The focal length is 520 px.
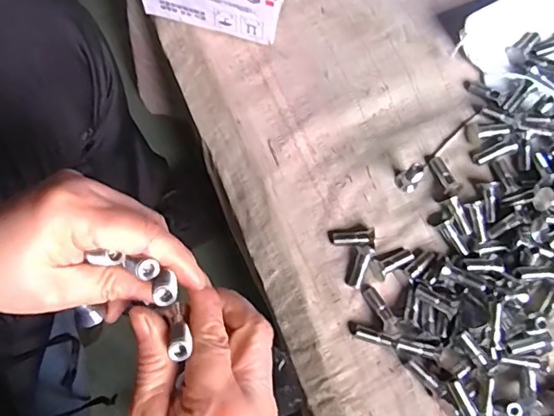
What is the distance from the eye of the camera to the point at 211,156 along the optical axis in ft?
1.639

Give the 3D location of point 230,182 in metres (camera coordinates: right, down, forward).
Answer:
(-0.042, -0.023, 0.473)

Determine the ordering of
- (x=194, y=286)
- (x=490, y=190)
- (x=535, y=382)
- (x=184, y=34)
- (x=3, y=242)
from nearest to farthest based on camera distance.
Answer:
1. (x=3, y=242)
2. (x=194, y=286)
3. (x=535, y=382)
4. (x=490, y=190)
5. (x=184, y=34)

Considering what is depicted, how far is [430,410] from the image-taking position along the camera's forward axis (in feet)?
1.345

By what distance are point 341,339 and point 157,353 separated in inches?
8.09

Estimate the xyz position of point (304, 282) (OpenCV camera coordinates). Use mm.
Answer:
(23, 62, 433)

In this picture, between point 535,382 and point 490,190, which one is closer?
point 535,382

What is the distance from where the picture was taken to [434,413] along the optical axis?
0.410 m

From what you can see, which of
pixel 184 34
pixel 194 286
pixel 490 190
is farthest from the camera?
pixel 184 34

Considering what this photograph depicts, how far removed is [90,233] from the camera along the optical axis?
0.771 feet

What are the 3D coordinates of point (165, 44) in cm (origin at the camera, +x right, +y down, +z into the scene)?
(-10.9, -16.0, 51.0)

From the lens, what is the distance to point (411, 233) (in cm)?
45.1

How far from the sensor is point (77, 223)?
0.233 m

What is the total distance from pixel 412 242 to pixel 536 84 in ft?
0.641

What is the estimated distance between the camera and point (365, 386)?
41.4cm

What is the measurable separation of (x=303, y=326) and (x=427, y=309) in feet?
0.338

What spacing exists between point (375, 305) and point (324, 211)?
91 millimetres

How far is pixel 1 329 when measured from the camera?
43.2 centimetres

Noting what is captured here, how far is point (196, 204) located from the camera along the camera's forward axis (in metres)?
0.685

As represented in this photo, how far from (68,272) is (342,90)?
0.327 metres

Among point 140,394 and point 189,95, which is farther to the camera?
point 189,95

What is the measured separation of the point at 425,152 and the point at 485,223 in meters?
0.083
